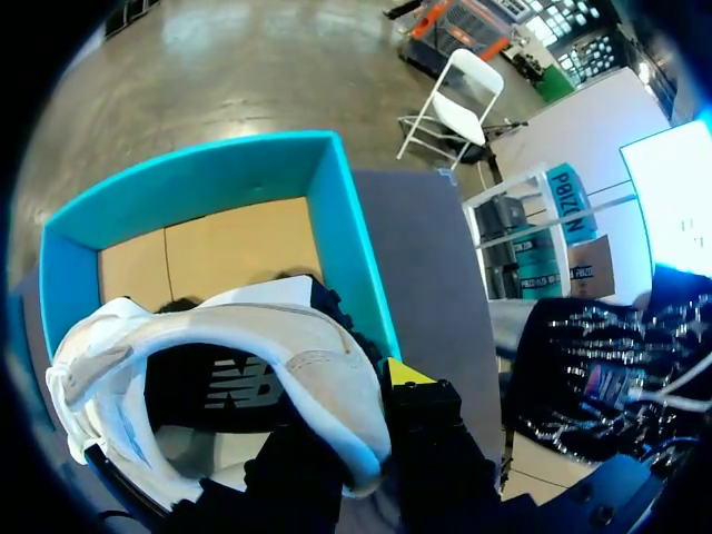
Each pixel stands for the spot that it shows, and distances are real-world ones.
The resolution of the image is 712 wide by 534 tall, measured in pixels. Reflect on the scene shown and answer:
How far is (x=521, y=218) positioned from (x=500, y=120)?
211.9cm

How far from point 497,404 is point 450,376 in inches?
8.36

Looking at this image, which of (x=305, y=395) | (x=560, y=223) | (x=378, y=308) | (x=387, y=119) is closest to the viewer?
(x=305, y=395)

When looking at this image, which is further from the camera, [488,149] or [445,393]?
[488,149]

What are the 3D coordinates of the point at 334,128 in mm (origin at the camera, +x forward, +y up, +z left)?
(1262, 914, 235)

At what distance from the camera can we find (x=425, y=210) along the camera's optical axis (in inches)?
16.30

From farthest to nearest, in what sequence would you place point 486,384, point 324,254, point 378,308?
1. point 486,384
2. point 324,254
3. point 378,308

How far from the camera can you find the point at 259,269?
273mm

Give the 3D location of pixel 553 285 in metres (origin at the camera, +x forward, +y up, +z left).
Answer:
(1.110, -0.071, -1.104)

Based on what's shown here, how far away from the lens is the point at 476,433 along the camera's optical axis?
0.395 meters

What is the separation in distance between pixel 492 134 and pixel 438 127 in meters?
0.779

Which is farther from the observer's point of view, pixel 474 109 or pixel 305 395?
pixel 474 109

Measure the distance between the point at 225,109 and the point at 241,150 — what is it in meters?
1.449

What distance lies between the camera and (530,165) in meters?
1.486

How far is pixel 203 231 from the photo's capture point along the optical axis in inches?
9.59

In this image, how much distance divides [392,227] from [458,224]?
0.161 meters

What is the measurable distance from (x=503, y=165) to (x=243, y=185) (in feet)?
7.337

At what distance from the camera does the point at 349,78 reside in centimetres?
139.6

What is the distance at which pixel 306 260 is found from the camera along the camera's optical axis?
0.989 ft

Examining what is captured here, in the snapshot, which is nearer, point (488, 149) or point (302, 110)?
point (302, 110)

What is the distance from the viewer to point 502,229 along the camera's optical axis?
1243 mm

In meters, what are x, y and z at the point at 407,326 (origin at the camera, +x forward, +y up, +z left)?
(0.361, -0.084, -0.057)

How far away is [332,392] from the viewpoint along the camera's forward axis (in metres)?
0.070
